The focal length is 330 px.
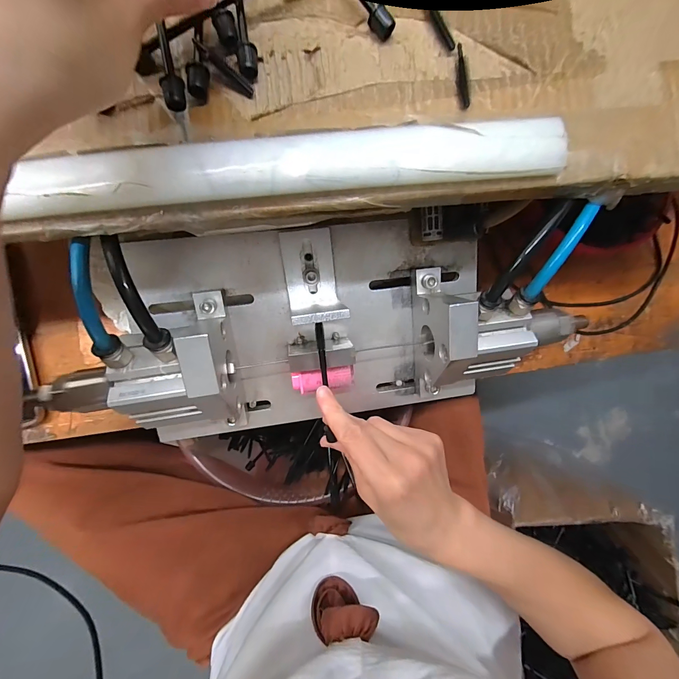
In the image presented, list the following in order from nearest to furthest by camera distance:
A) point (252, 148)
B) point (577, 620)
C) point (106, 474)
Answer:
1. point (252, 148)
2. point (577, 620)
3. point (106, 474)

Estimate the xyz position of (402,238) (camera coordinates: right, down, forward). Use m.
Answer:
(0.049, -0.080, 0.258)

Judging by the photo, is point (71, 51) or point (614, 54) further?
point (614, 54)

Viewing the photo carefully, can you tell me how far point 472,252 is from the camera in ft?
0.884

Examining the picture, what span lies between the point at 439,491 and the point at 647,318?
0.296 m

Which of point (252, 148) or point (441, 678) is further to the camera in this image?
point (441, 678)

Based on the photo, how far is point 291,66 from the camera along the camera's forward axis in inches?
6.77

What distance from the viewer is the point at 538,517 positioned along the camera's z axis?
581 mm

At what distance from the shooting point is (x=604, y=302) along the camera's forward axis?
13.18 inches

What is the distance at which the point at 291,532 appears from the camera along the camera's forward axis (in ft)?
1.327

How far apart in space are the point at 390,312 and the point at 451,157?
5.15 inches

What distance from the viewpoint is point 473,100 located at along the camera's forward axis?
0.174 m

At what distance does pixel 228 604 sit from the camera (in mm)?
370

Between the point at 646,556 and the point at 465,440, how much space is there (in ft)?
1.799

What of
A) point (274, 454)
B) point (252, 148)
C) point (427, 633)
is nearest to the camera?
point (252, 148)

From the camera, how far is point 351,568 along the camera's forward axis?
1.068ft

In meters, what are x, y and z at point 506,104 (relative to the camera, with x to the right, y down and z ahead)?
(0.089, -0.126, 0.175)

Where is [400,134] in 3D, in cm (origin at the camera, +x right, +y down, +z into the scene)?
(3.0, -10.0, 16.0)

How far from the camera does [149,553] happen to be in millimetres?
370

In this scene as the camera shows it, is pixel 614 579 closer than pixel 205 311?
No

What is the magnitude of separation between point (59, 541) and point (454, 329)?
1.448 feet

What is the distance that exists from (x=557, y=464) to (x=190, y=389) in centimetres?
85.4

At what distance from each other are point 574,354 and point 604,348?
31 mm
